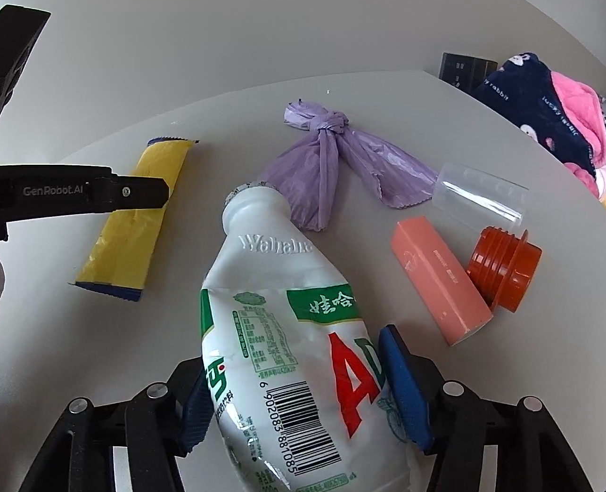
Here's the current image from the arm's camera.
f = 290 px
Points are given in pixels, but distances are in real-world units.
The segment joining pixel <343, 321> and pixel <272, 318> has a length of 2.4cm.
Pixel <272, 318> sits 9.5cm from the camera.
In this image, the depth of pixel <194, 208> is roughly 18.2cm.
